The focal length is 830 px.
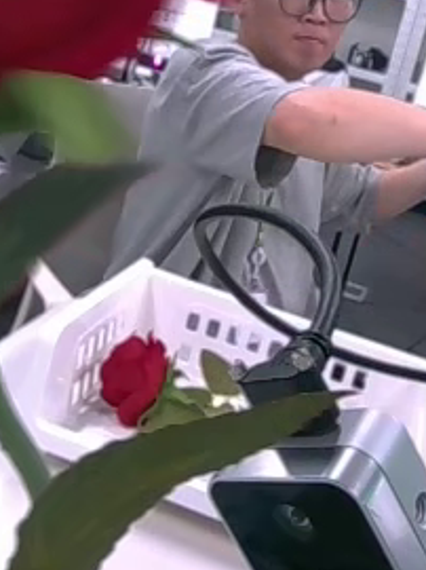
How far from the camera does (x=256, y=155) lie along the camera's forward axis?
101.8 centimetres

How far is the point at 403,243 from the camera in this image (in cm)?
456.7

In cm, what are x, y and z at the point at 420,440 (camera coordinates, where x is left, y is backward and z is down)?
(-20.1, -82.7, 14.7)

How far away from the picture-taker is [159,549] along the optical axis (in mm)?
714

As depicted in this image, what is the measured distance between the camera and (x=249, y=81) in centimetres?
100.7

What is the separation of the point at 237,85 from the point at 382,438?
0.863 metres

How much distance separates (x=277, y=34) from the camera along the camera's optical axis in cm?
105.3

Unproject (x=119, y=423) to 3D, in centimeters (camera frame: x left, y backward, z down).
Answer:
(9.2, -85.6, 13.3)

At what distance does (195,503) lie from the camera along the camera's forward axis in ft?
2.417

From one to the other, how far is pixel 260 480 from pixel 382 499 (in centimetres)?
2.7

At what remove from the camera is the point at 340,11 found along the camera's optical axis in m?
1.037

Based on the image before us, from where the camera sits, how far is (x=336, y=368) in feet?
3.125

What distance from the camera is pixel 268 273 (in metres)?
1.184

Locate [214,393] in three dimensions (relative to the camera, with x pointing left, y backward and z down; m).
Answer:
(-0.002, -0.861, 0.106)

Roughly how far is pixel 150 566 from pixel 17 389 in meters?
0.269

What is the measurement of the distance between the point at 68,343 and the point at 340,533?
25.35 inches
